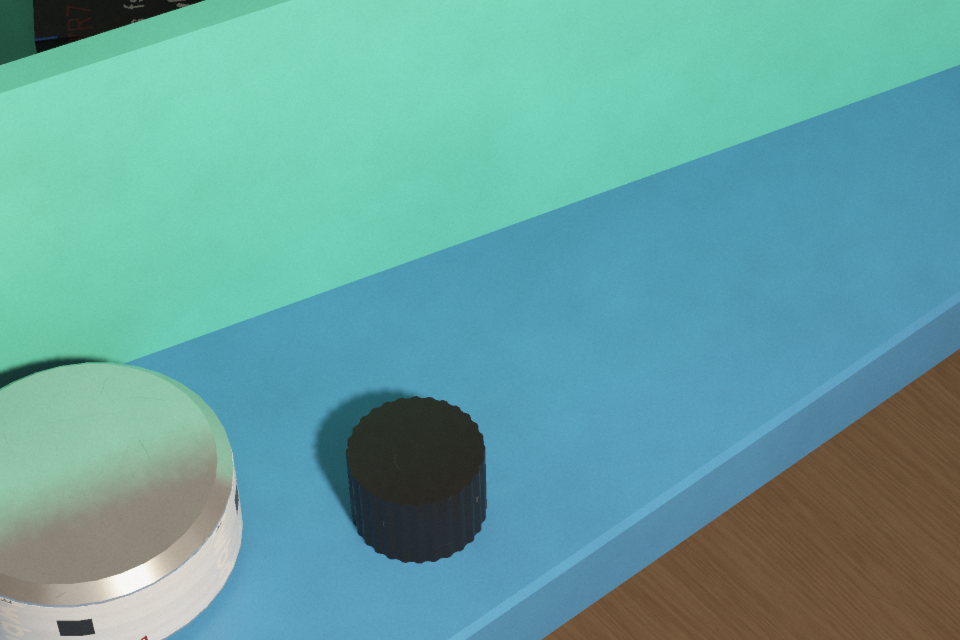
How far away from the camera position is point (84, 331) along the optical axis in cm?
71.0

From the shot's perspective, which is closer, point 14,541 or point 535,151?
point 14,541

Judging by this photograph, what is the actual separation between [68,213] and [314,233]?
84 millimetres

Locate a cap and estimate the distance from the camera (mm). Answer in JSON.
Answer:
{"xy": [417, 479], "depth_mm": 661}

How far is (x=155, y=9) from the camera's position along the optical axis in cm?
80.9

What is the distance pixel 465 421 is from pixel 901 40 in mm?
219

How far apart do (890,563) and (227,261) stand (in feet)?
3.572

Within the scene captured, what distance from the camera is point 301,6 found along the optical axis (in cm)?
65.9

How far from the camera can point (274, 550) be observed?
0.679 m

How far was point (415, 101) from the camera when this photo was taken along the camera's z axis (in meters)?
0.705

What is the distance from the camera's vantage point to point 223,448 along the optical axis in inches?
26.07

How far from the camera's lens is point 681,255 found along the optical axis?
2.470ft

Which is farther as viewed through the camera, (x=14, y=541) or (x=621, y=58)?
(x=621, y=58)

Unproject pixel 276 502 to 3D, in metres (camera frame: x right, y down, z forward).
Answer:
(-0.059, 0.053, 0.691)

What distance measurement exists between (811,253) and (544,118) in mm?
96

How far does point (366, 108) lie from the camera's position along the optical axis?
0.698 meters

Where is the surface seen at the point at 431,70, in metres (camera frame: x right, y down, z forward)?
(-0.014, -0.073, 0.699)

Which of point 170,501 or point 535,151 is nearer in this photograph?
point 170,501
